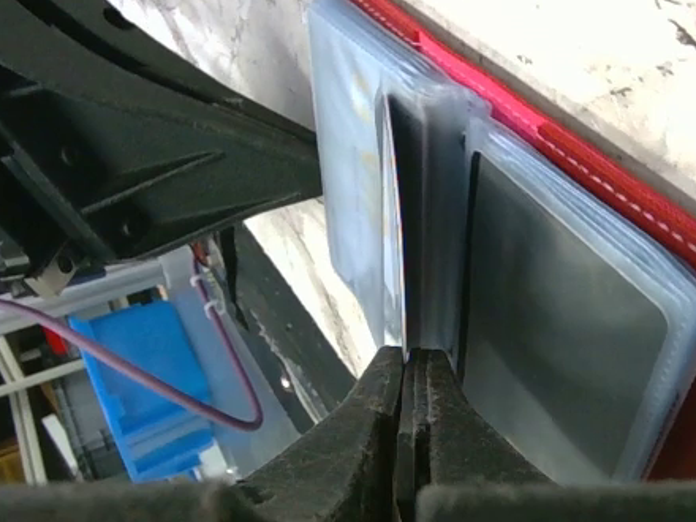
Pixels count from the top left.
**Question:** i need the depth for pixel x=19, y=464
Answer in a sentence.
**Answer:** Measured from the camera, pixel x=19, y=464 is 256.2 centimeters away.

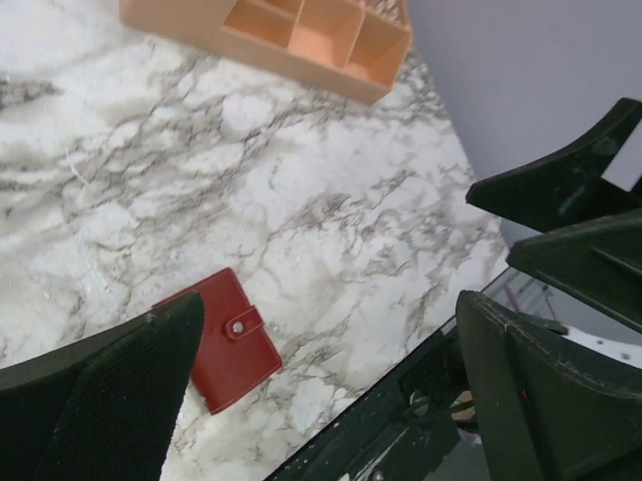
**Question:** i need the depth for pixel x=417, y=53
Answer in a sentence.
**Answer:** Measured from the camera, pixel x=417, y=53 is 72.1 centimeters away.

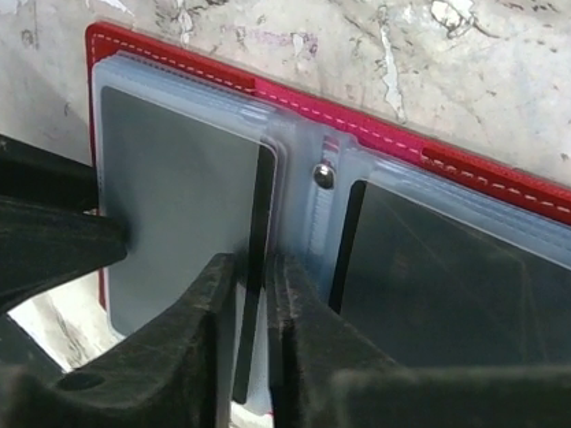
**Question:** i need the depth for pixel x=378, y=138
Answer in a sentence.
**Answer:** Measured from the camera, pixel x=378, y=138 is 12.6 centimeters away.

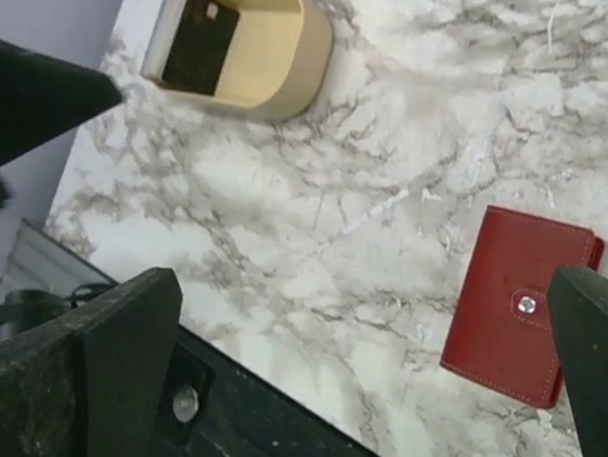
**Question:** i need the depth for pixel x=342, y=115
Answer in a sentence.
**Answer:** Measured from the camera, pixel x=342, y=115 is 50.4 centimeters away.

